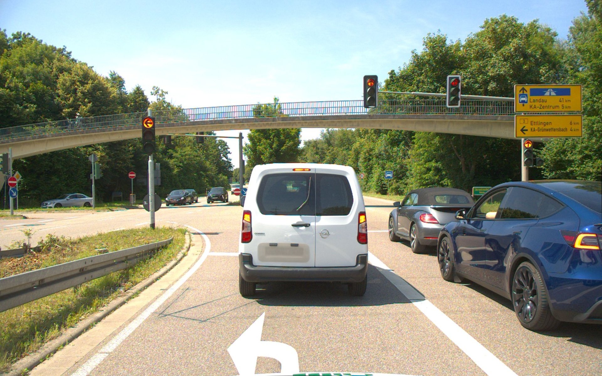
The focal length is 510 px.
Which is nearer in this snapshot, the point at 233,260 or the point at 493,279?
the point at 493,279

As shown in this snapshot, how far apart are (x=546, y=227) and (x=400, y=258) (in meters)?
5.66

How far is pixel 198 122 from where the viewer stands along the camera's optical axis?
39.1m

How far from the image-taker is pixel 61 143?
43469 mm

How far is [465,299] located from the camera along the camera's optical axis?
6855 millimetres

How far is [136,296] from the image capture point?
6931mm

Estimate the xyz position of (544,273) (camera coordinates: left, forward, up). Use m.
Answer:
(-2.49, 5.29, -0.88)

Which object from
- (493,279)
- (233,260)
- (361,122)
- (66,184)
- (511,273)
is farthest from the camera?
(66,184)

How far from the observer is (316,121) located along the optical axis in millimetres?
37507

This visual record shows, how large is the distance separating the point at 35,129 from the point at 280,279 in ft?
166

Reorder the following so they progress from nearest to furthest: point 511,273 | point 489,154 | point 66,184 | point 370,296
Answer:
point 511,273 → point 370,296 → point 489,154 → point 66,184

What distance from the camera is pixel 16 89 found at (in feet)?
168

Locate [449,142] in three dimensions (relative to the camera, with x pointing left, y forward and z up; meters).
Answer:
(-11.87, 41.77, 3.36)

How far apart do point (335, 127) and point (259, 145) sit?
12.8 metres

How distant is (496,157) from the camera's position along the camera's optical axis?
46560 millimetres

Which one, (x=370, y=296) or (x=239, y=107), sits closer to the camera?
(x=370, y=296)

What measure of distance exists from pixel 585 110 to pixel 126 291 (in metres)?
26.4

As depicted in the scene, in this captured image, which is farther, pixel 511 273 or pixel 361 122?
pixel 361 122

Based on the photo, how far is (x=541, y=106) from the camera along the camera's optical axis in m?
22.8

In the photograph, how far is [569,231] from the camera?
5.01 metres

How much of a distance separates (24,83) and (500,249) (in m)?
60.9

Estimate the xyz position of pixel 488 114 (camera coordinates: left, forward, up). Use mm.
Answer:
(-13469, 37390, 4935)

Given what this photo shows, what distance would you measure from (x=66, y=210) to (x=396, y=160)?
1368 inches
